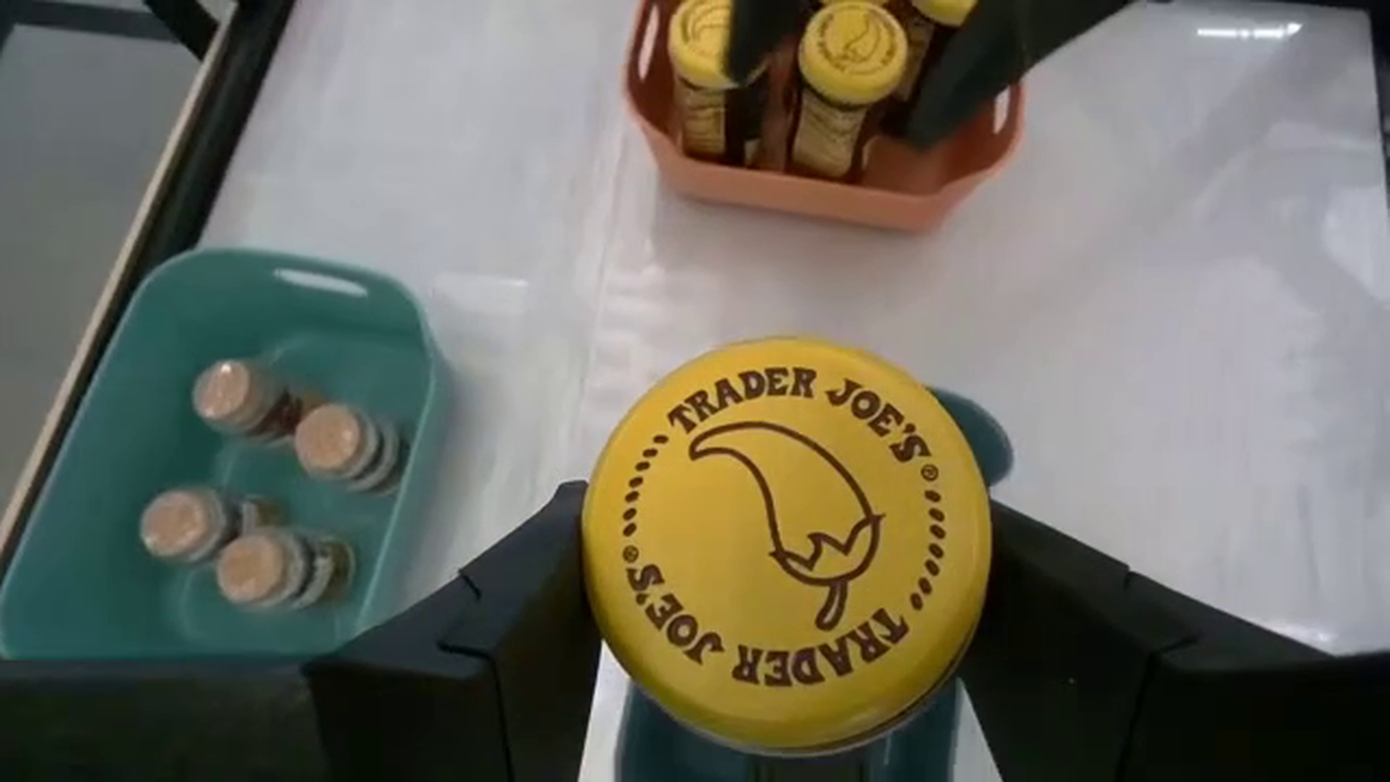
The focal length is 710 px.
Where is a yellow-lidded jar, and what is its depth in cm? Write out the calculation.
Position in the image: (787, 544)
Endpoints: (585, 548), (991, 548)
Apparent size = 991 - 585 = 406 px
Real size: about 4.7 cm
Distance from the camera = focal length * real size / apparent size = 710 * 4.7 / 406 = 8.2 cm
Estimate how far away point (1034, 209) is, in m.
0.429
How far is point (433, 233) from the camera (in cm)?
42.8
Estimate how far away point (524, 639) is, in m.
0.065
